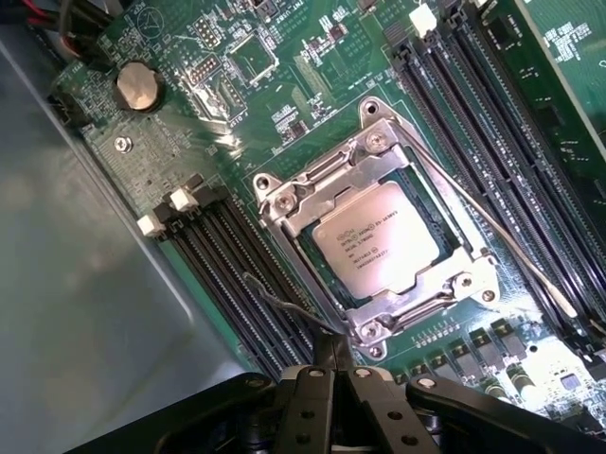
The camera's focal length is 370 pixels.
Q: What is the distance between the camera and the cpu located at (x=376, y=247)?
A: 6.2 in
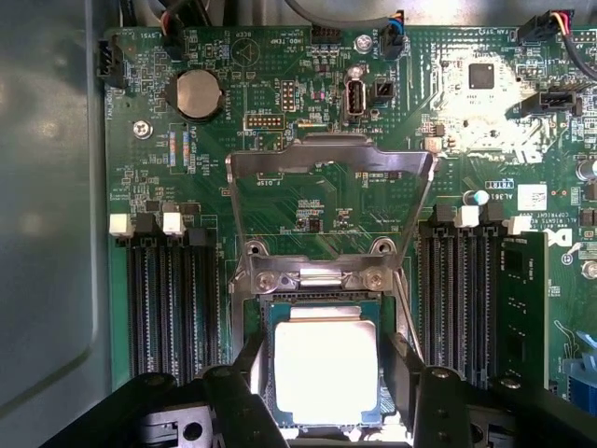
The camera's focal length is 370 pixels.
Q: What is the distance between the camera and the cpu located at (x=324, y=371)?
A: 5.5 in
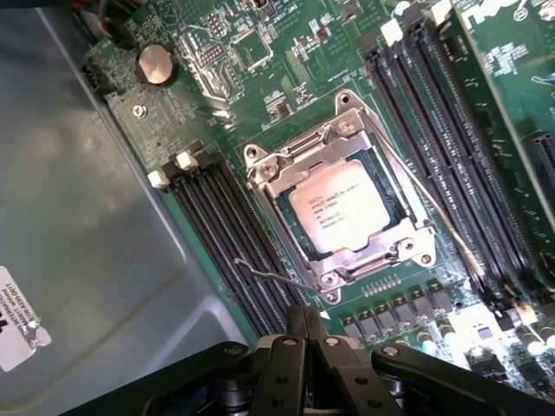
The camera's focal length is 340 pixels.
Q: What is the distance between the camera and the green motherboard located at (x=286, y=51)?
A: 6.8 in
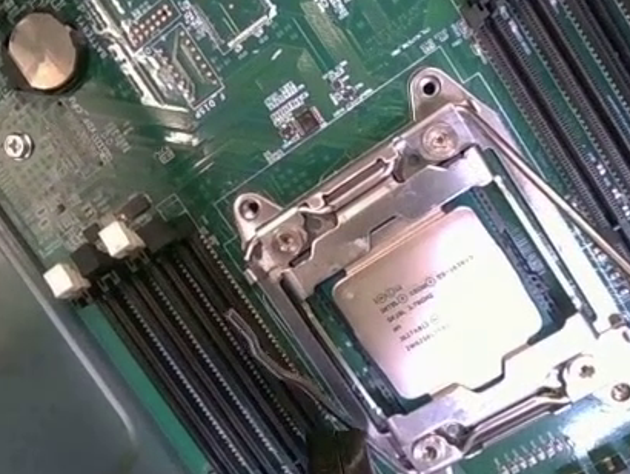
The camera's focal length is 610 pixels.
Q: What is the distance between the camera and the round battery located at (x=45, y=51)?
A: 6.3 in
